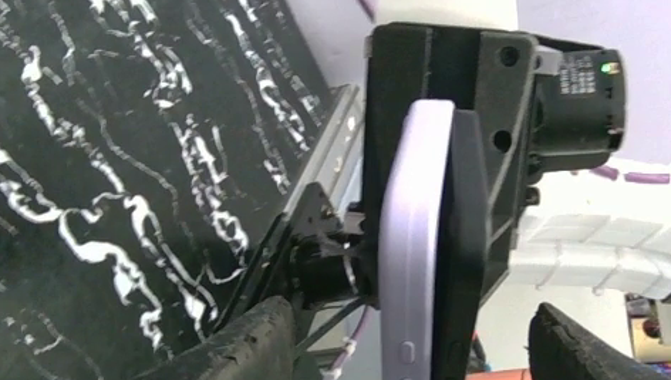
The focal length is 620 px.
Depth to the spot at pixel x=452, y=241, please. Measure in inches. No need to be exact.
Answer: 5 inches
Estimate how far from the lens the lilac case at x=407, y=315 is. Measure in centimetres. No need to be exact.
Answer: 14 centimetres
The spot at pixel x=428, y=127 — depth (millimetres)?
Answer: 157 millimetres
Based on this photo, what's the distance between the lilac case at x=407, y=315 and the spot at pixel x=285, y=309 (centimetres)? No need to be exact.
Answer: 3 centimetres
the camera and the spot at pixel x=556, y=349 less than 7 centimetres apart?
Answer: nope
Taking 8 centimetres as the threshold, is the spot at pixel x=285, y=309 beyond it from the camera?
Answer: yep
